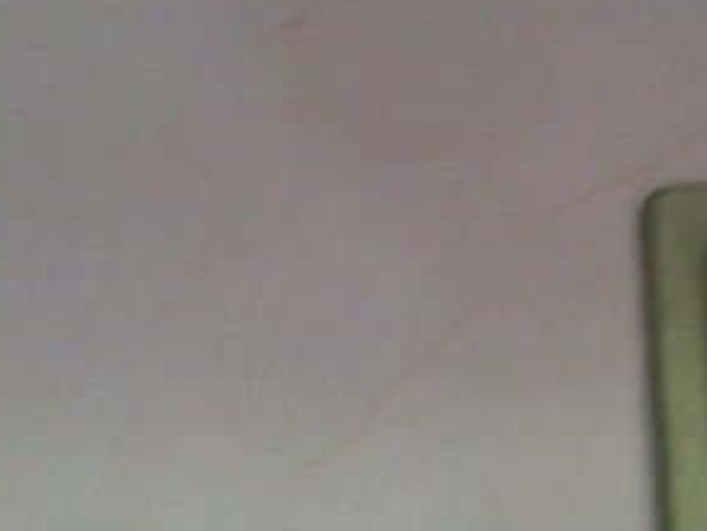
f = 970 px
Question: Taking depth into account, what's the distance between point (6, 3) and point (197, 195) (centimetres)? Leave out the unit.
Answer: 3.8

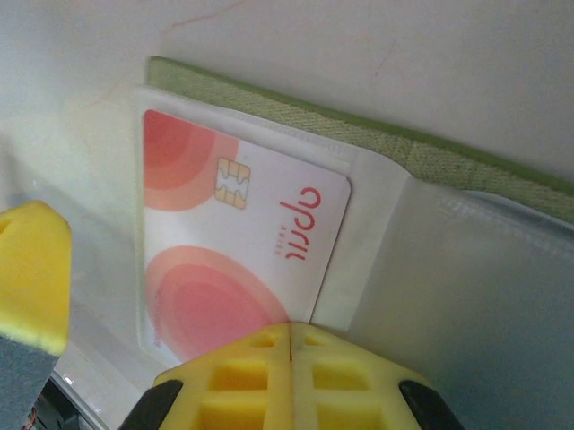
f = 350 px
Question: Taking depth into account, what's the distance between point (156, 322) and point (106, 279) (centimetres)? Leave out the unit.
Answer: 4.1

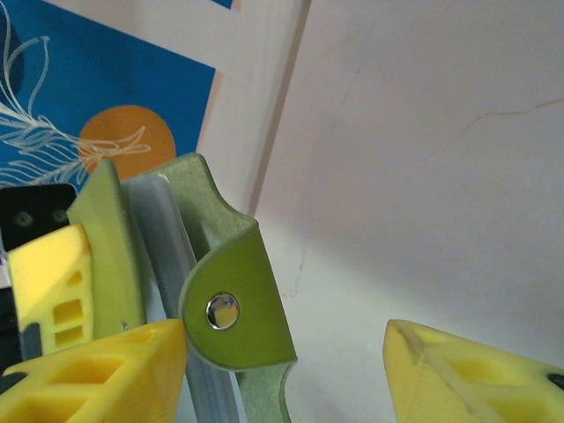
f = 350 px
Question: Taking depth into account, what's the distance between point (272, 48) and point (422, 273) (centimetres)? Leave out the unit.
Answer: 53.6

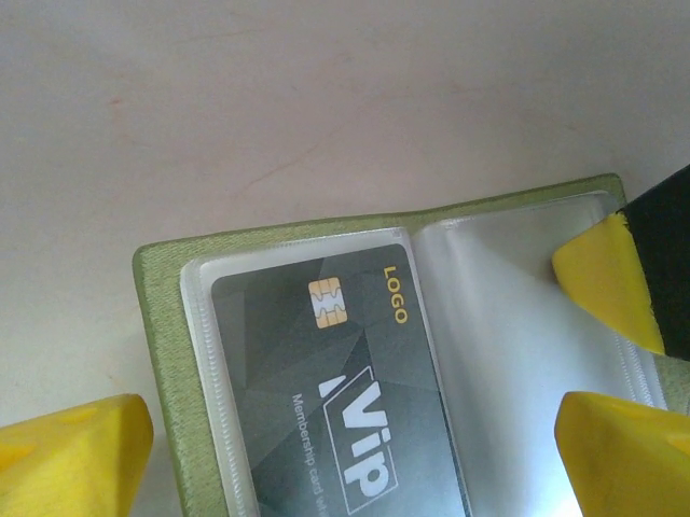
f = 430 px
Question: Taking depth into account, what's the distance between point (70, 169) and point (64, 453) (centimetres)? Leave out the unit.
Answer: 8.1

